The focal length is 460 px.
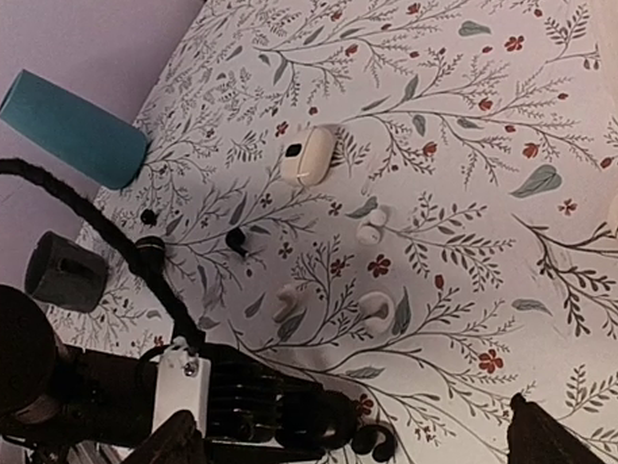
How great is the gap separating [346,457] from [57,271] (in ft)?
1.343

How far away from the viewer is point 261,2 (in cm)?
61.3

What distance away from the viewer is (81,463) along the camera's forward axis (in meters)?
0.462

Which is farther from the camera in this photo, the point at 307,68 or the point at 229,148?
the point at 229,148

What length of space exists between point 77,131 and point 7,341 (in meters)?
0.454

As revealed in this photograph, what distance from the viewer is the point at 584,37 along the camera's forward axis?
27.1cm

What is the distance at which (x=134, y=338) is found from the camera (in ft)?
1.560

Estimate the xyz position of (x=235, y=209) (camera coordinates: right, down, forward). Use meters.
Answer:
(-0.071, -0.022, 0.444)

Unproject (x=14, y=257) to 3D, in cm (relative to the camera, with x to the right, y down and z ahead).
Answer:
(-50.5, 5.2, 68.2)

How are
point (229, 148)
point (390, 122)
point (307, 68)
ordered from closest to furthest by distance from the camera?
point (390, 122), point (307, 68), point (229, 148)

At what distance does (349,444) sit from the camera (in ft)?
0.908

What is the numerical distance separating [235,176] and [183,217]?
3.34 inches

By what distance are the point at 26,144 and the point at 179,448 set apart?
0.749 metres

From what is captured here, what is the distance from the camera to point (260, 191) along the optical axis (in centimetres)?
43.1

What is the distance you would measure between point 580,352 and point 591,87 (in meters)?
0.175

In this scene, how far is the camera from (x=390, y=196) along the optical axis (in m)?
0.333

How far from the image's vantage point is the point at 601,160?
0.783 ft

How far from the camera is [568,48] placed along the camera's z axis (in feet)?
0.910

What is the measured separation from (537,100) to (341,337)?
0.699 feet

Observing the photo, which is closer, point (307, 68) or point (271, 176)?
point (271, 176)

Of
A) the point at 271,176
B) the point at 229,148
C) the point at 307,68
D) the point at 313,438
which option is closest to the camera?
the point at 313,438

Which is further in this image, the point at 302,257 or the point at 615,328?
the point at 302,257

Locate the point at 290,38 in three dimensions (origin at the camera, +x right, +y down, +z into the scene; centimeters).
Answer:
(-2.5, -22.8, 51.3)
